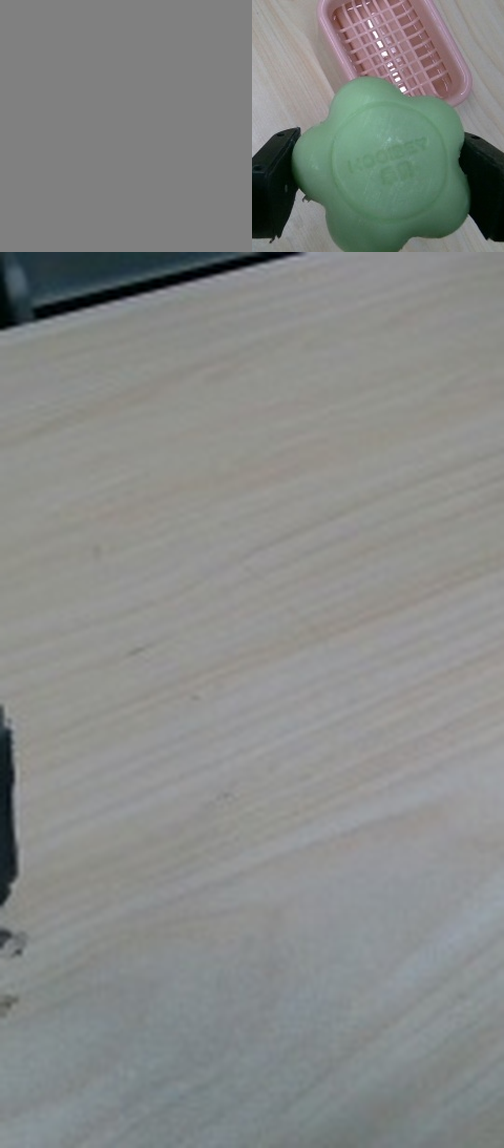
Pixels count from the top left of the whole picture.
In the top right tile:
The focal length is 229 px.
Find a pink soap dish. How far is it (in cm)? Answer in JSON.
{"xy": [398, 46], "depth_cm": 18.8}
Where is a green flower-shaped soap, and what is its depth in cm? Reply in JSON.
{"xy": [382, 169], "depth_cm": 6.8}
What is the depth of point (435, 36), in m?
0.178
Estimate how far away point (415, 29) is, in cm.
18.7
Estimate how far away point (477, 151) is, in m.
0.077
